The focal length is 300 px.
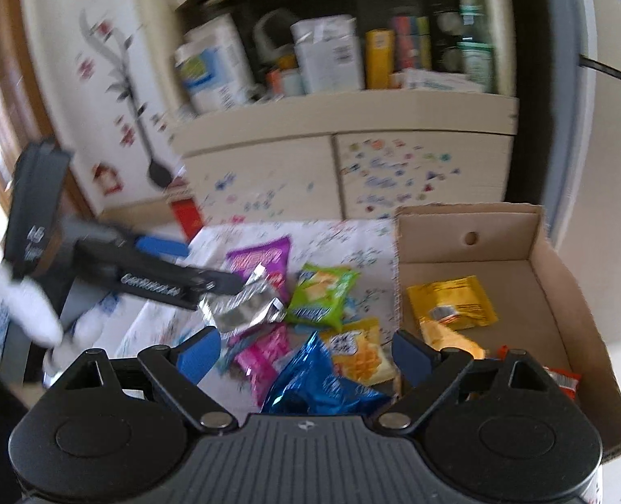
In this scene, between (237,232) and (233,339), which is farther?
(237,232)

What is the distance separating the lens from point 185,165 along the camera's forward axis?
47.6 cm

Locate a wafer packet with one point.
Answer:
(321,297)

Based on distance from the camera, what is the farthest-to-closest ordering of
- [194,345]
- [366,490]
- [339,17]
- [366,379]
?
1. [339,17]
2. [366,379]
3. [194,345]
4. [366,490]

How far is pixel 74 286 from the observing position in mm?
156

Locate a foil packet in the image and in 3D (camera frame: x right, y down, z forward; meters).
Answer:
[242, 305], at (-0.071, 0.056, 0.307)

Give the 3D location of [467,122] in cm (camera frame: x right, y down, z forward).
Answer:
(21.6, -18.0, 34.8)

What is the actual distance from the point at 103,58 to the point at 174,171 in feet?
1.900

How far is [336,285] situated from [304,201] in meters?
0.197

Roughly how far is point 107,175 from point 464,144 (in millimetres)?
1377

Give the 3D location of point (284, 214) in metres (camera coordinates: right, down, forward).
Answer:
(-0.045, -0.064, 0.507)

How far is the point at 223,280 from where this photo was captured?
0.681 feet

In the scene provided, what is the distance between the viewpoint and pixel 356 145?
15.98 inches

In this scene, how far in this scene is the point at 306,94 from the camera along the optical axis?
398 millimetres

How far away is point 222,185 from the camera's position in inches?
19.31

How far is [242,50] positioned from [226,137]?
0.159 metres

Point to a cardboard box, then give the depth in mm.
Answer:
(538,293), 281 mm

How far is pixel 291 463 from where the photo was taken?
4.3 centimetres

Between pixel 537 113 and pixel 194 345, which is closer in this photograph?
pixel 194 345

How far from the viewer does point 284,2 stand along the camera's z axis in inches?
14.12
